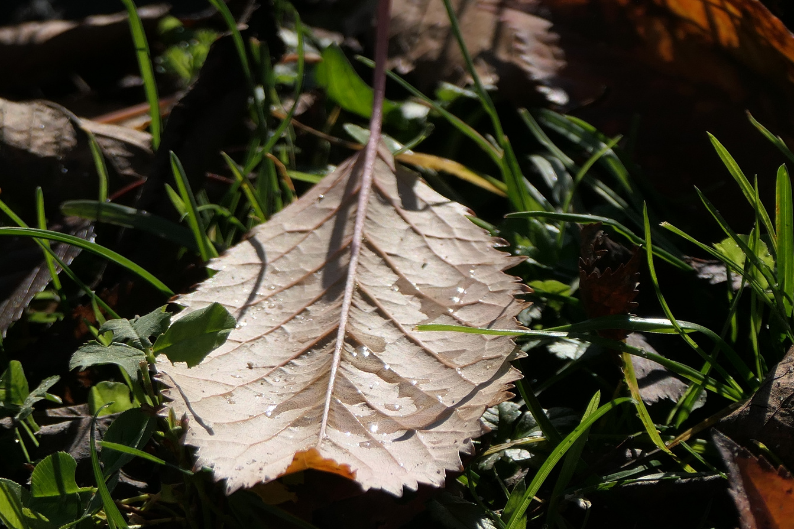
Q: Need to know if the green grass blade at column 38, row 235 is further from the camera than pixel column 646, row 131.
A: Nope
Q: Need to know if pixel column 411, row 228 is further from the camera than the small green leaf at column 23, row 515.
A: Yep
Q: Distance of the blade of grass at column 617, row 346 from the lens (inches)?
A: 7.7 in
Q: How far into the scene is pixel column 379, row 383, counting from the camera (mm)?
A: 188 mm
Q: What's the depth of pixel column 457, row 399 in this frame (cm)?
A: 18.4 cm
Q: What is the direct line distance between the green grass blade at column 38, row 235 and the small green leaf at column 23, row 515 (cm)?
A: 5.4 cm
